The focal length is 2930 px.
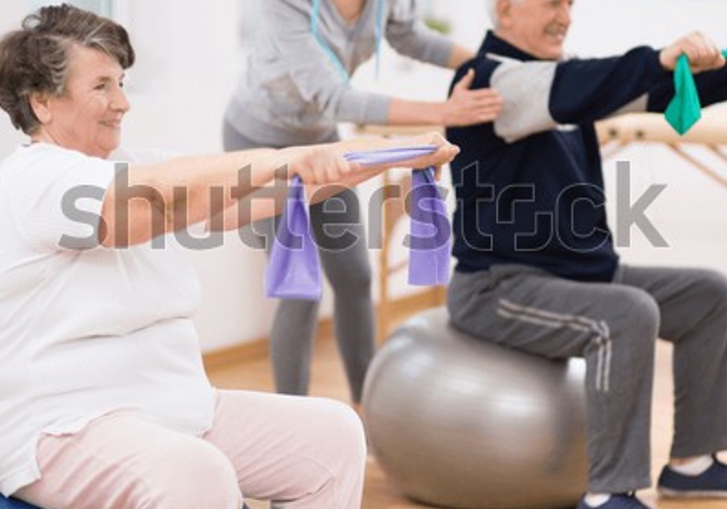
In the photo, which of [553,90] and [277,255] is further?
[553,90]

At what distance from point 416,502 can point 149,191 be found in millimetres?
2388

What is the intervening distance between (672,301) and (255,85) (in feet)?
3.54

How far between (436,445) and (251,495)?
5.61ft

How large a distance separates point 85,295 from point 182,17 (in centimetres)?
446

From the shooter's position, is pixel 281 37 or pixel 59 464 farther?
pixel 281 37

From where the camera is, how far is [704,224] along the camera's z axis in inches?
429

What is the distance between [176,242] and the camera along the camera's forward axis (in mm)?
4185

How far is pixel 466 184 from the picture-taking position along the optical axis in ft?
19.3

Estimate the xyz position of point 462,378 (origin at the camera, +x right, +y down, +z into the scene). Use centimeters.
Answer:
(19, 24, 578)

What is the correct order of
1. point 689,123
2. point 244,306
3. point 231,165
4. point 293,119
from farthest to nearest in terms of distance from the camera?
1. point 244,306
2. point 293,119
3. point 689,123
4. point 231,165

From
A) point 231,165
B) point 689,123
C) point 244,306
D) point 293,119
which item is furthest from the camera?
point 244,306

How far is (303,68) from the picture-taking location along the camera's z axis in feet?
20.4

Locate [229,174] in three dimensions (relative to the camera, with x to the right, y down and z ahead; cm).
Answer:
(-17, -10, 377)

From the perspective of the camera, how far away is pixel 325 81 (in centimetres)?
617

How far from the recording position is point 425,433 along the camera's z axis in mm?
5827

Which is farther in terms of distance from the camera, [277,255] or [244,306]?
[244,306]

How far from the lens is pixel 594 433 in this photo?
563 centimetres

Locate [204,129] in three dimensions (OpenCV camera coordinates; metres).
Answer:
(-0.46, -0.36, 8.40)

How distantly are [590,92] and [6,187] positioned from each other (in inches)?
72.6

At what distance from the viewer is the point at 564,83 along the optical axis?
5546mm

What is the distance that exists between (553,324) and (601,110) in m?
0.46

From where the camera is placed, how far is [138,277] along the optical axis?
3981 mm
